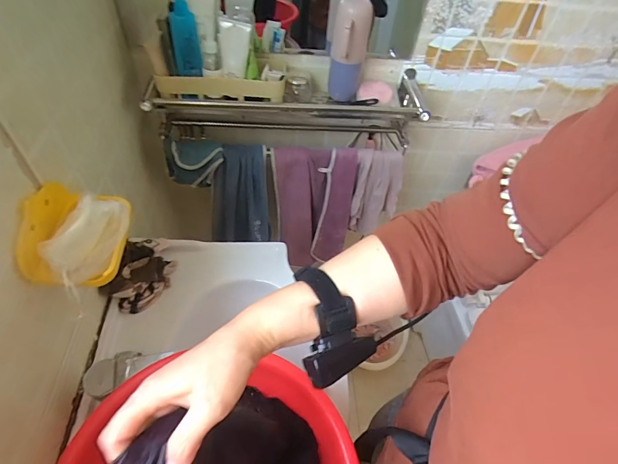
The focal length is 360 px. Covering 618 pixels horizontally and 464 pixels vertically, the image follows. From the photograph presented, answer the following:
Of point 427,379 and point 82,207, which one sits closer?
point 427,379

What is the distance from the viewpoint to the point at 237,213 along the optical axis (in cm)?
91.2

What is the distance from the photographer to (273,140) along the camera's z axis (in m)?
0.91

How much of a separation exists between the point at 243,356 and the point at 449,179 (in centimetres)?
91.4

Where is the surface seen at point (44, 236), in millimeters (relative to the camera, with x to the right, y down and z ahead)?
(-318, 6, 432)

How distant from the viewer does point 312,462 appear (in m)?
0.47

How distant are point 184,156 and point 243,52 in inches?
9.82

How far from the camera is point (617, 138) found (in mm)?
202

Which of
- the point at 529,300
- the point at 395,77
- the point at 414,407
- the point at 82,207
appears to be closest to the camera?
the point at 529,300

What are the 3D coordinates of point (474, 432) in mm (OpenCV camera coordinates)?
(120, 146, 262)

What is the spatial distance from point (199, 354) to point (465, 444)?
0.21 m

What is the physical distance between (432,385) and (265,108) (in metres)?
0.57

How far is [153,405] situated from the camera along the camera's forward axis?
269 mm

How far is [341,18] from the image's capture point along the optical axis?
66.9cm

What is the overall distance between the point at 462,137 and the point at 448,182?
0.15 m

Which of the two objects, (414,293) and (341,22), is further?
(341,22)

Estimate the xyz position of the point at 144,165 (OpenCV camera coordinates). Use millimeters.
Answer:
(-386, -155, 843)

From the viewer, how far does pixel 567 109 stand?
893mm

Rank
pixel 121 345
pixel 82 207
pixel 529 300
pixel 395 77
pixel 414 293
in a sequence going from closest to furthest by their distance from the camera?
pixel 529 300 → pixel 414 293 → pixel 82 207 → pixel 121 345 → pixel 395 77

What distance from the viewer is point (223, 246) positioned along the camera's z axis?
740 mm

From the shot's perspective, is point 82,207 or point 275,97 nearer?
point 82,207

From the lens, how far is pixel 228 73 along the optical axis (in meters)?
0.70

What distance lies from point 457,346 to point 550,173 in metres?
0.68
